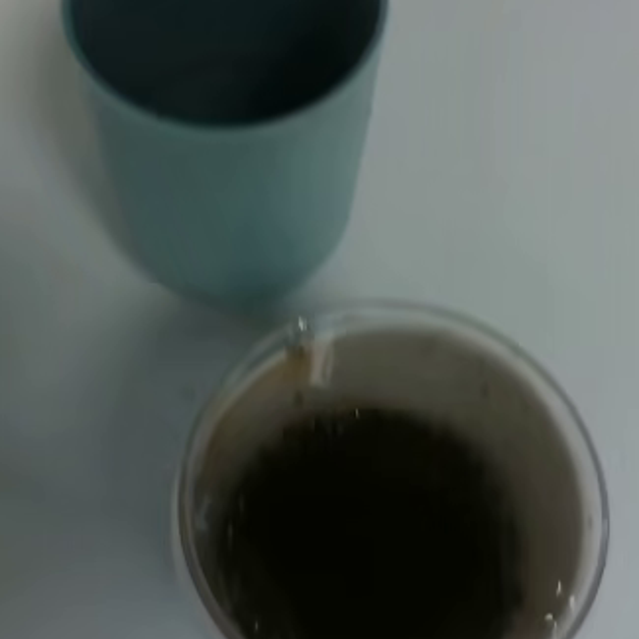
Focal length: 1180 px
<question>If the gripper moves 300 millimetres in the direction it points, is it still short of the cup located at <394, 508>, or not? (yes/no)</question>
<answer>No.</answer>
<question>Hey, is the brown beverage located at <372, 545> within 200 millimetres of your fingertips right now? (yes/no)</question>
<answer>Yes.</answer>
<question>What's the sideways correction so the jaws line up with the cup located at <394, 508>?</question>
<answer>For the cup located at <394, 508>: 20 millimetres right.</answer>
